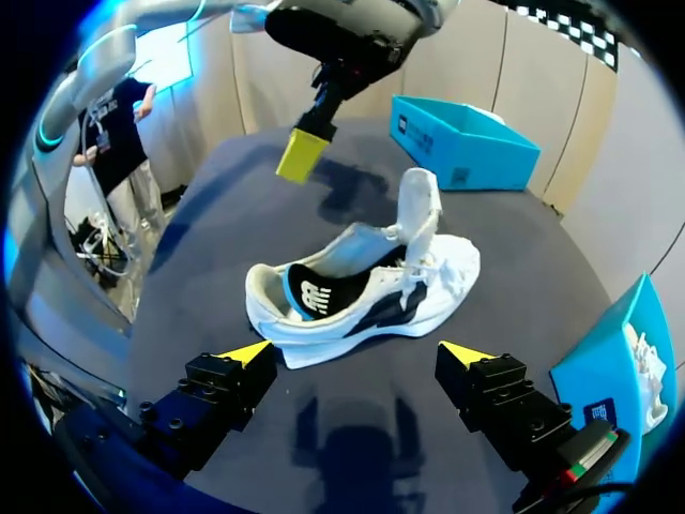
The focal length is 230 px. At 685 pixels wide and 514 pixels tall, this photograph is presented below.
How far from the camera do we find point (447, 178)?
425mm

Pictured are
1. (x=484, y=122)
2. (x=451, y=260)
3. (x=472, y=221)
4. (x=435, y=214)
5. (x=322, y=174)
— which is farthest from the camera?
(x=484, y=122)

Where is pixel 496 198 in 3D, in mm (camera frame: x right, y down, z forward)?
(333, -155, 450)

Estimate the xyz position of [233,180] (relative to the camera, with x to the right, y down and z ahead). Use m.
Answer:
(-0.315, -0.213, 0.488)

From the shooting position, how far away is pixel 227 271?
31.4cm

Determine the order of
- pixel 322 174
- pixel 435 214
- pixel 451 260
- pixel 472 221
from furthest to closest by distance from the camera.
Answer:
pixel 322 174 → pixel 472 221 → pixel 451 260 → pixel 435 214

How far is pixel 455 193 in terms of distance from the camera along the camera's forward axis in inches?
17.66

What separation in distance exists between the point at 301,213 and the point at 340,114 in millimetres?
1482

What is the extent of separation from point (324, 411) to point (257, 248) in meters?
0.26

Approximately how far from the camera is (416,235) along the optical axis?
0.15 metres

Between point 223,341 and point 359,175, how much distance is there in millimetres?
422

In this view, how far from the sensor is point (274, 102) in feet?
4.42

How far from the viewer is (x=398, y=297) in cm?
20.9

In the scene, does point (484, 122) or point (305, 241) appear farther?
point (484, 122)

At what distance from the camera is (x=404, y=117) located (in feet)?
1.72

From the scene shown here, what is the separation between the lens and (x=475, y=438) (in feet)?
0.56

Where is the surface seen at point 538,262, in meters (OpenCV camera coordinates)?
(0.350, -0.001, 0.330)

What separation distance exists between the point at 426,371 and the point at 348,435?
0.11 metres

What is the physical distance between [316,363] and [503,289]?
290 millimetres

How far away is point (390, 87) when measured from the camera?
4.446 feet

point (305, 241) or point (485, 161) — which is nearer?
point (305, 241)

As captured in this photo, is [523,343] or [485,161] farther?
[485,161]

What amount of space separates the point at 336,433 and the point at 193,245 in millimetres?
395
